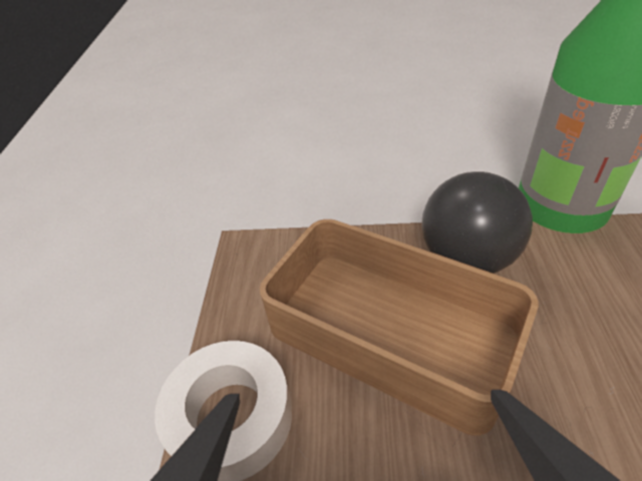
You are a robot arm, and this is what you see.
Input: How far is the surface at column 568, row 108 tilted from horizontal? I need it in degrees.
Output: 90
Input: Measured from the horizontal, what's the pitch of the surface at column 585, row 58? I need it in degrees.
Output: 62
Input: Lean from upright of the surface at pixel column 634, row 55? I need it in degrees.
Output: 28
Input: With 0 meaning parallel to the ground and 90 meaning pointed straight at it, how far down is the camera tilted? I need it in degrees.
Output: 45
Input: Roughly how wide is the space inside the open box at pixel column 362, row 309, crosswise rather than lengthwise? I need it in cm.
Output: 5.9
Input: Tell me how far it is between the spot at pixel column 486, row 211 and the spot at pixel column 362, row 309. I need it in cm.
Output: 8.0
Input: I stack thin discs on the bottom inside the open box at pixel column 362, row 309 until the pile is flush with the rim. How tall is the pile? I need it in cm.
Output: 2.9
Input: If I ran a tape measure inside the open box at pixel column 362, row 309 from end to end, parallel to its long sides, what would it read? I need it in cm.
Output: 11.4
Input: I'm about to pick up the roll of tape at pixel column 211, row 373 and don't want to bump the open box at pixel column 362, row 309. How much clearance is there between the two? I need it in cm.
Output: 1.6
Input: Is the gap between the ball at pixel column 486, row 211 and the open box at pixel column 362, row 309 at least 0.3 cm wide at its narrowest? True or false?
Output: true
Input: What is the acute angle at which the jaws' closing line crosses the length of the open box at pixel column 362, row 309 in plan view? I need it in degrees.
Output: 31
